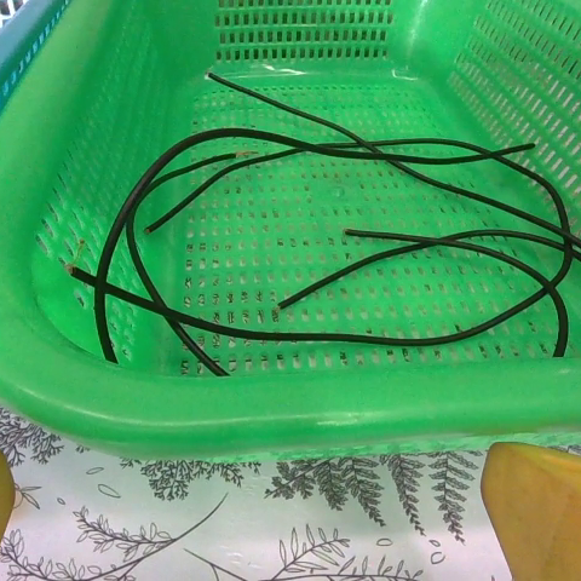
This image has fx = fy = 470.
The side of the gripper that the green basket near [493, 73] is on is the right.
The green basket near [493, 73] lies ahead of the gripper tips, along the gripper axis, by 0.25 meters.
